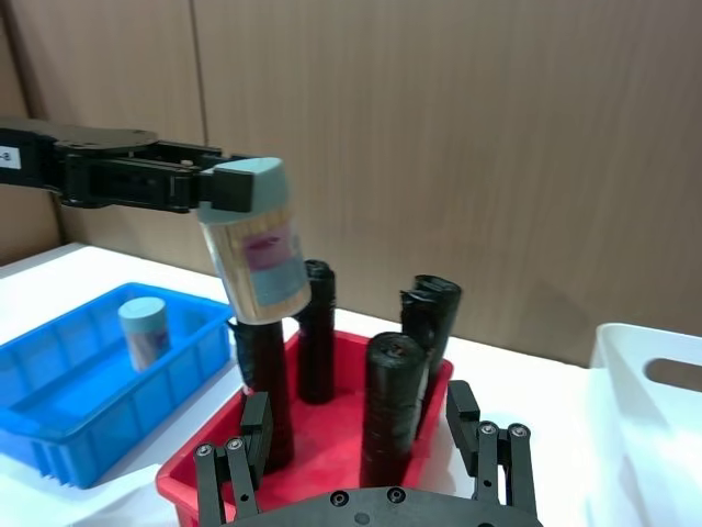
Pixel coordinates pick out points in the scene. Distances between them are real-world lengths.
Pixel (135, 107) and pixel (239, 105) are 211 mm apart.
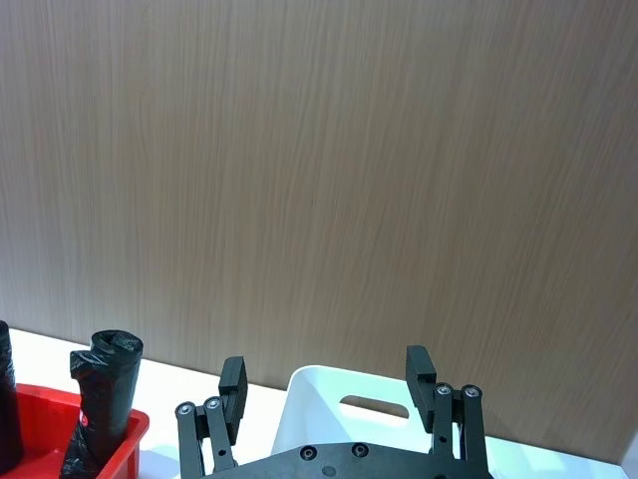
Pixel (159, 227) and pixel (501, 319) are 444 mm apart.
